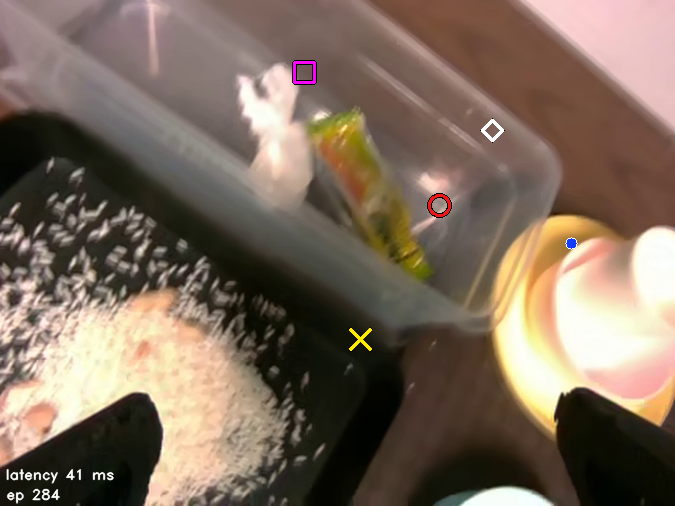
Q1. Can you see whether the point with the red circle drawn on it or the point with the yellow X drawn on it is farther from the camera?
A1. The point with the red circle drawn on it

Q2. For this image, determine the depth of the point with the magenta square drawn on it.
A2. 331 millimetres

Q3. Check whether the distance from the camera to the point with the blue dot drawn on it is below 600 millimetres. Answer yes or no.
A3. Yes

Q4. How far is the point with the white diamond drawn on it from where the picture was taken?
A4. 280 millimetres

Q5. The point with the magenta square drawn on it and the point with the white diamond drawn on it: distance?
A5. 141 millimetres

